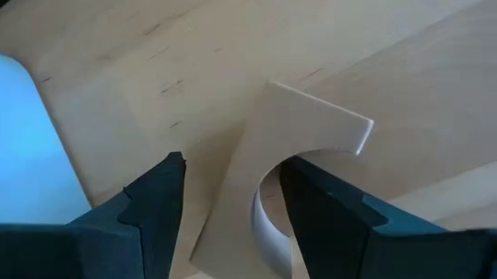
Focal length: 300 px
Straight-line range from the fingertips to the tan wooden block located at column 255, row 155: 1.6 centimeters.
